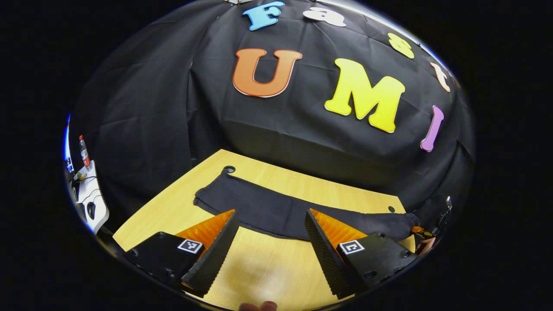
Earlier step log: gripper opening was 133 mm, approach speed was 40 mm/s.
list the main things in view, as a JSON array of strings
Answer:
["colored letters", "black backdrop", "wooden table", "dark folded cloth", "gripper fingers", "square markers"]
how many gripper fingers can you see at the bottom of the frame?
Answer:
There are two gripper fingers.
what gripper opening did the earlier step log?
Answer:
133 mm
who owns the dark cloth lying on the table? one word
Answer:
Unknown
is the point at x=334, y=217 nearer to camera compared to the point at x=193, y=233
Return a boolean.
Answer:
False
how far away is the point at x=379, y=231 from the spot @ x=276, y=214
Use cm.
Answer:
41.1 cm.
